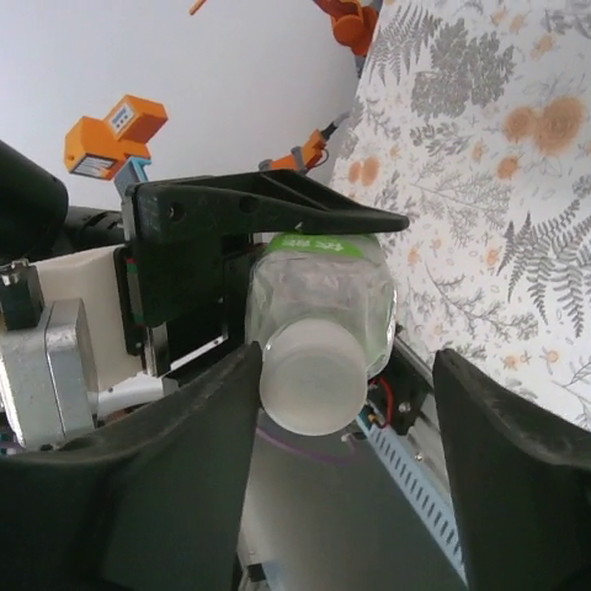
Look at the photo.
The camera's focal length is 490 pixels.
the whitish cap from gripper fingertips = 1.5 cm
